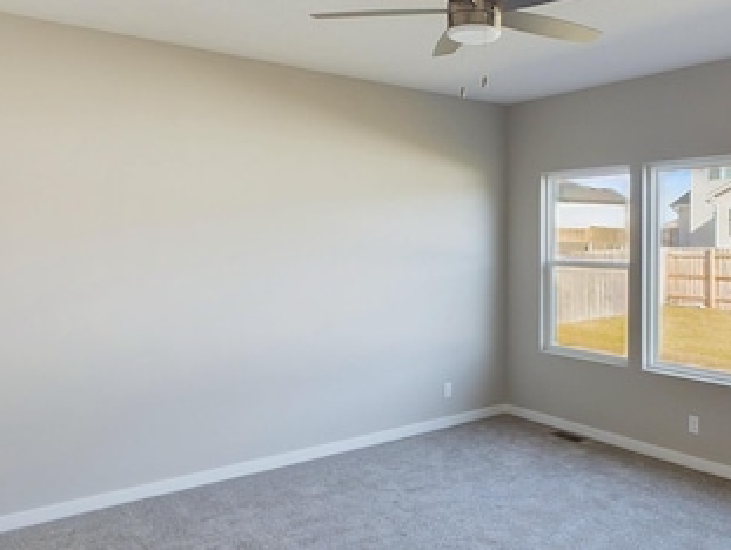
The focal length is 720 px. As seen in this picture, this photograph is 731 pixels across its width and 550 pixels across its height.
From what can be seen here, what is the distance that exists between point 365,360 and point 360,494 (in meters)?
1.31

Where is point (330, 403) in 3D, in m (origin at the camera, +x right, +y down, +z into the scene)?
(-0.24, 0.96, 5.32)

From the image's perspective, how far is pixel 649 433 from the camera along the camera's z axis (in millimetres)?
4936

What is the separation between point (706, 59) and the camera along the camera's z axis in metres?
4.59

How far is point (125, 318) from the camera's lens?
179 inches

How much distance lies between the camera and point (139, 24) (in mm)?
4403

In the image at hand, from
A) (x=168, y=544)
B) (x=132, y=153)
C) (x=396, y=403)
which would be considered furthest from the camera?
(x=396, y=403)

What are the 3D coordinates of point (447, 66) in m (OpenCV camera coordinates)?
(0.59, -1.38, 5.07)

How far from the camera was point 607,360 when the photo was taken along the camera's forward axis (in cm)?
534

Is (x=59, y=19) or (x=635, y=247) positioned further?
(x=635, y=247)

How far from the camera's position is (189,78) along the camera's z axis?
4819 mm

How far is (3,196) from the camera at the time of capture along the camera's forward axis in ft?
13.8

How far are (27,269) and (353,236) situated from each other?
2.13 m

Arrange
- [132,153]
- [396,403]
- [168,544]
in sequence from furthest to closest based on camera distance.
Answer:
[396,403]
[132,153]
[168,544]

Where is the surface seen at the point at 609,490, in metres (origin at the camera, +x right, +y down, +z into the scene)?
(1.54, 1.35, 4.23)

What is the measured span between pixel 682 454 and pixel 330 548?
263 cm

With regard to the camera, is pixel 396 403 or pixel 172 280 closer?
pixel 172 280

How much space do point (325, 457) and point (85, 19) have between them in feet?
10.0

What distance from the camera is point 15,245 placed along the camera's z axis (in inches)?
167

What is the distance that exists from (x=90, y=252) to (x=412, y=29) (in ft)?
7.28

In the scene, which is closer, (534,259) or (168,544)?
(168,544)

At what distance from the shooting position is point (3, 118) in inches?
167

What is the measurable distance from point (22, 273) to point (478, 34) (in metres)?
2.79
